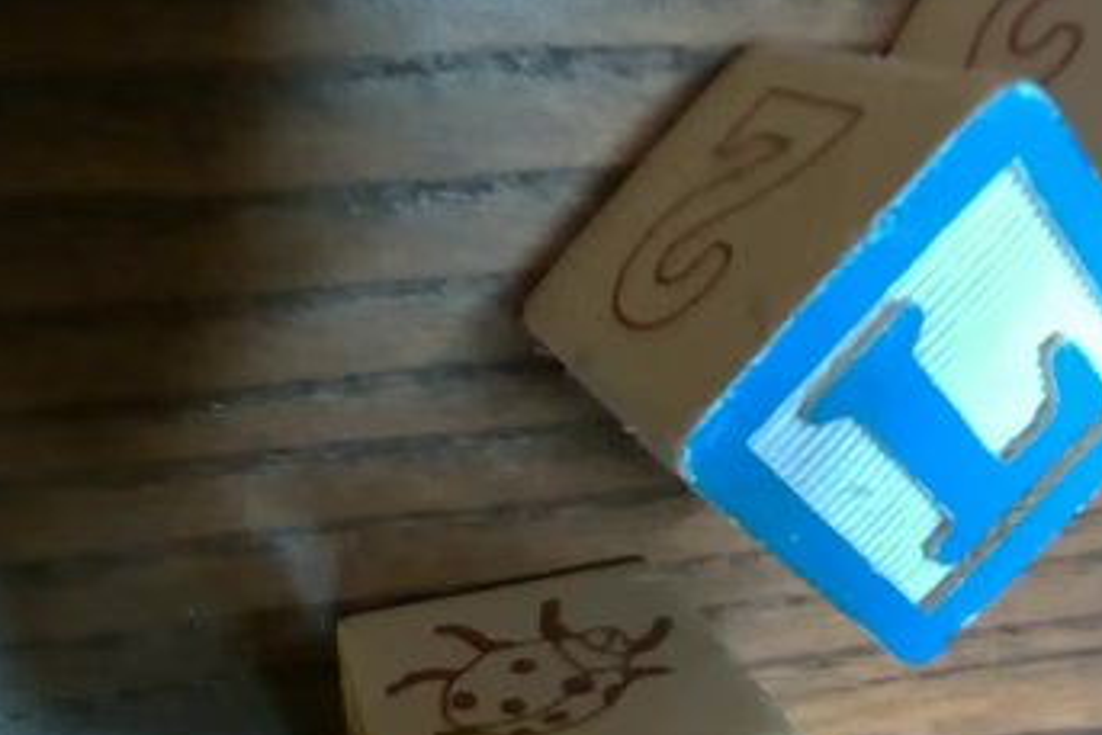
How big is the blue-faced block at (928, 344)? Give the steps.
Actual size ~ 4.1 cm
Edges: (681, 119), (1092, 493)
Size in pixels = sqrt((1092 - 681)**2 + (493 - 119)**2) = 556 px
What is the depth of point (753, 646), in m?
0.112
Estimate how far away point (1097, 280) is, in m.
0.066
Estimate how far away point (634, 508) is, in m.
0.100
